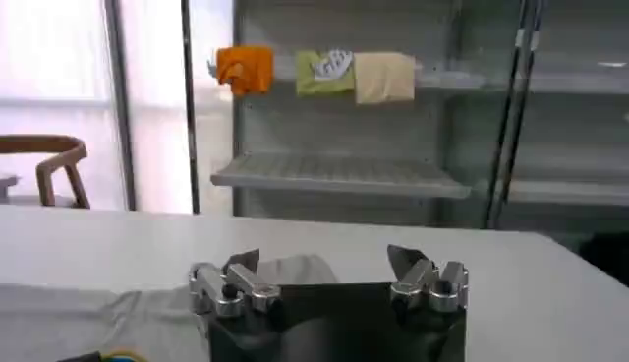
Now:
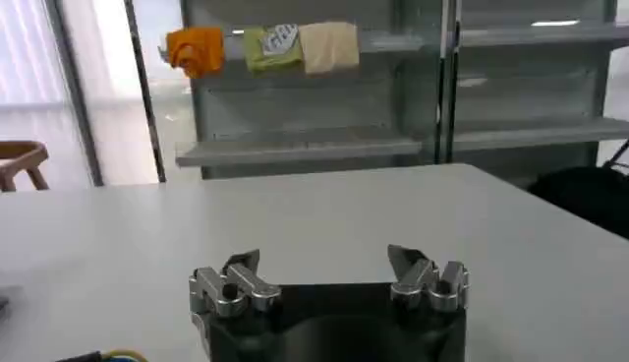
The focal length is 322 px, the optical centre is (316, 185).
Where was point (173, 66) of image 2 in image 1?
[220, 82]
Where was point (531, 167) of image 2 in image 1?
[588, 225]
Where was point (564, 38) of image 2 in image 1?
out of view
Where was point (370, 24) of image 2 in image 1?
[423, 55]
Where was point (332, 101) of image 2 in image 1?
[376, 131]
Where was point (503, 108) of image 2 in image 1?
[560, 156]
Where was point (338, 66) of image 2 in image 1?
[391, 99]
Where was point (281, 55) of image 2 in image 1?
[332, 81]
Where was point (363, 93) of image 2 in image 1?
[409, 126]
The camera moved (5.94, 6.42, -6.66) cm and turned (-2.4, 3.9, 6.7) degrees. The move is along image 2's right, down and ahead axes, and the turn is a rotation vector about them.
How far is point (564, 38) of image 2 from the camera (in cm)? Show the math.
Match in image 1: out of view, so can't triangulate
Depth by eye ~ 112.6 cm
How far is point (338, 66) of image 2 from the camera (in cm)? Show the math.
Match in image 1: (391, 99)
Lens distortion: small
Without the rotation = (391, 99) rotated by (2.4, -3.9, -6.7) degrees = (358, 79)
Shift in x = 358 - 338 = 20 px
Pixels from centre = 358 - 316 = 42 px
Depth = (focal length * move right - pixels from centre * move ahead) / shift = (322 * 5.94 - 42 * (-6.66)) / 20 = (1912.68 - (-279.72)) / 20 = 2192.4 / 20 = 109.6 cm
